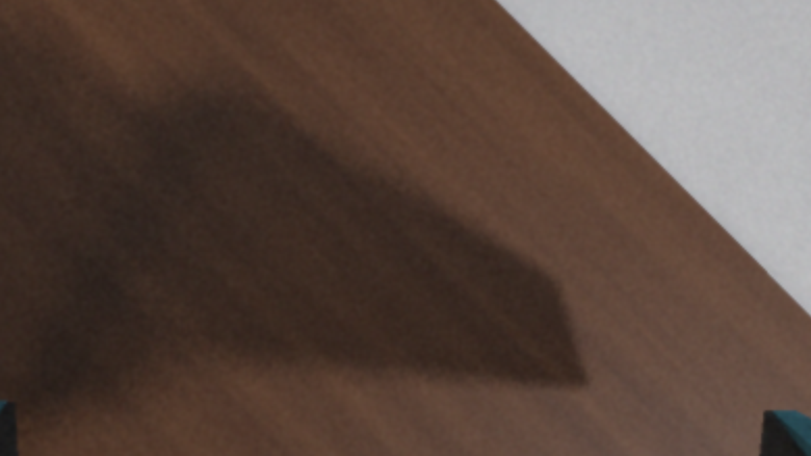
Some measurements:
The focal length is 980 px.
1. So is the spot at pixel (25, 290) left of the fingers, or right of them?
left
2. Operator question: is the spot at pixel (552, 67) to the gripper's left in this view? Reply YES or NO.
NO
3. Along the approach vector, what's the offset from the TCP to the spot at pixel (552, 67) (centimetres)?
~3.7 centimetres
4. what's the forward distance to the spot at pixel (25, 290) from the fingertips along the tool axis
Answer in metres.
~0.011 metres
